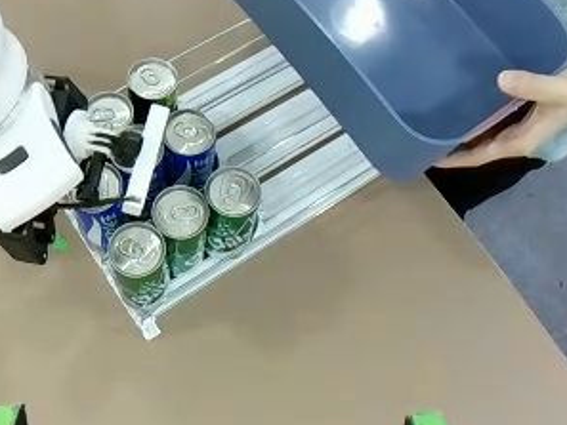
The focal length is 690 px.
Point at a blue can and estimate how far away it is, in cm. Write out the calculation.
Position in the image: (191, 159)
Edge pixels: (167, 150), (214, 150)
Apparent span = 214 - 167 = 47 px
Physical span ≈ 4.6 cm
Distance from the camera = focal length × physical span / apparent span = 690 × 4.6 / 47 = 67.5 cm
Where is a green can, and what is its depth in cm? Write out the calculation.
Position in the image: (136, 246)
Edge pixels: (111, 268), (164, 262)
Apparent span = √((164 - 111)² + (268 - 262)²) = 53 px
Physical span ≈ 4.7 cm
Distance from the camera = focal length × physical span / apparent span = 690 × 4.7 / 53 = 61.2 cm
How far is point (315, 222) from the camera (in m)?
0.766
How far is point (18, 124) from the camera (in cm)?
41.2
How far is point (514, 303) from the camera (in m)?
0.736
